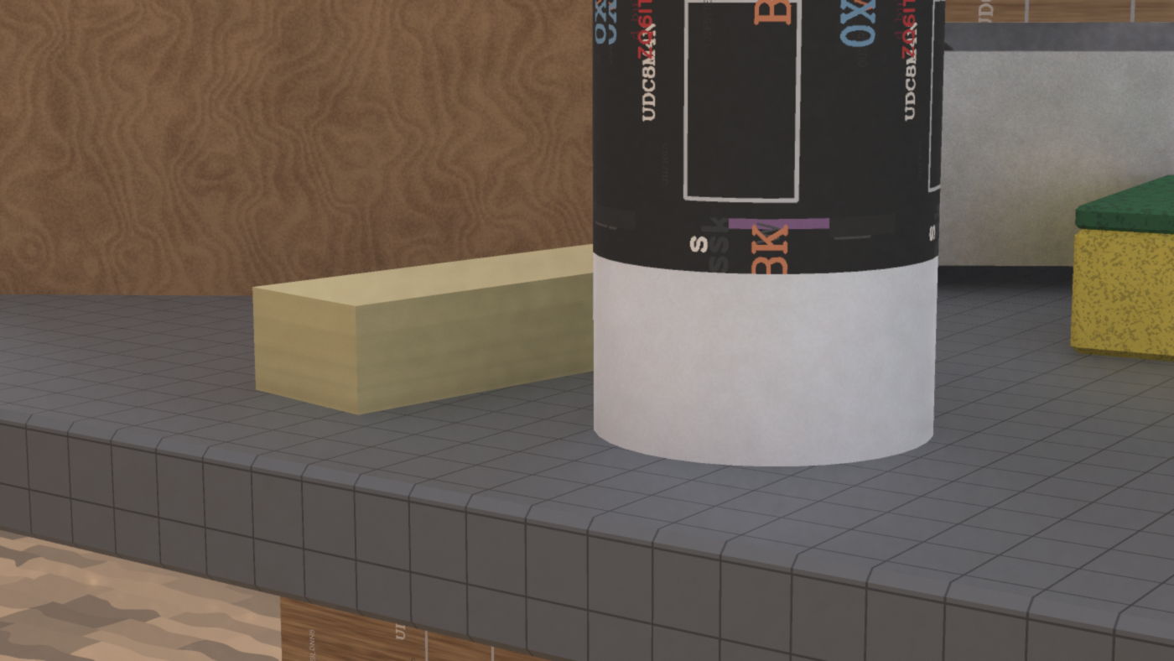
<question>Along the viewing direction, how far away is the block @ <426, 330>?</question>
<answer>Estimated at 47.3 cm.</answer>
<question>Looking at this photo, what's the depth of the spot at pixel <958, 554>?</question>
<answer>Close to 34.8 cm.</answer>
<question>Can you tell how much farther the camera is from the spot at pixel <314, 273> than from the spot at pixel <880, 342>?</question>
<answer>Looks like 22.3 cm.</answer>
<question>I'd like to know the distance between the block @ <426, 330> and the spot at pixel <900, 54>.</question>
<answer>I'd say 13.4 cm.</answer>
